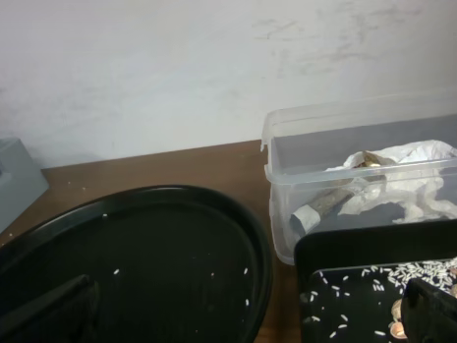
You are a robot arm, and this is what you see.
The round black tray @ (163, 246) lies roughly 12.3 inches from the fingertips.
